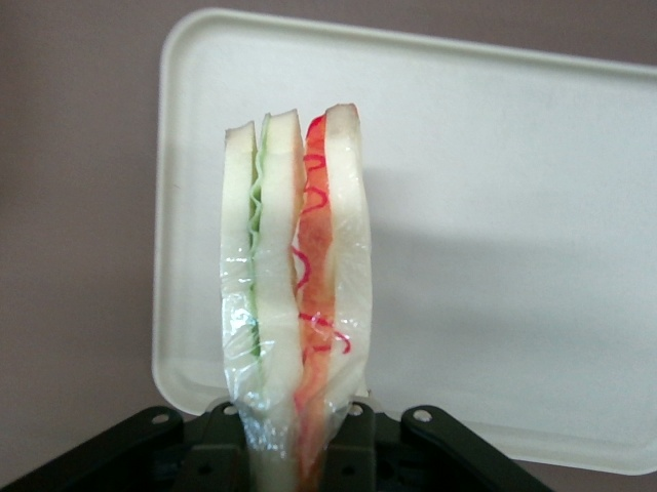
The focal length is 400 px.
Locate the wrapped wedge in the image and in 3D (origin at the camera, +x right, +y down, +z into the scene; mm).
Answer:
[298, 287], at (-9, 10, 113)

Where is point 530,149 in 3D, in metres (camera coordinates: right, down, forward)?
(0.124, -0.064, 0.248)

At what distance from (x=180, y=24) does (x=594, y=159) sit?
0.268 metres

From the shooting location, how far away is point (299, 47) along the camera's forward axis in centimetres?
23.8

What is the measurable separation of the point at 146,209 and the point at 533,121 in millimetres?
254

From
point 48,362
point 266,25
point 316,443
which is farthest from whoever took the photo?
point 48,362

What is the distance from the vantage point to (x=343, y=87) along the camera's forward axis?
24.3 cm

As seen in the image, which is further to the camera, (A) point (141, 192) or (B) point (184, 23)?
(A) point (141, 192)

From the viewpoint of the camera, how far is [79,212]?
267mm

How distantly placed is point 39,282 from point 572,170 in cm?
36.7

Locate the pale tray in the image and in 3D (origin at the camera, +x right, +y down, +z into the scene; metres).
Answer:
(514, 204), at (0.118, -0.030, 0.256)

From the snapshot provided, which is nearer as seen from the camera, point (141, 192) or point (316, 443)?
point (316, 443)

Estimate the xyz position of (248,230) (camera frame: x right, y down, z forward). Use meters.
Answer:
(-0.024, -0.006, 0.115)

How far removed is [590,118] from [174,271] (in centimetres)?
28.4

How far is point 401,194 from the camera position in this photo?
25.7 cm

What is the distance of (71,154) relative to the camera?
258 mm

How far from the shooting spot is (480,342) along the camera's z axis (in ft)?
0.915

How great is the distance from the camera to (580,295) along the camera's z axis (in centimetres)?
26.8

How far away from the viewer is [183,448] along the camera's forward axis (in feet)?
0.304
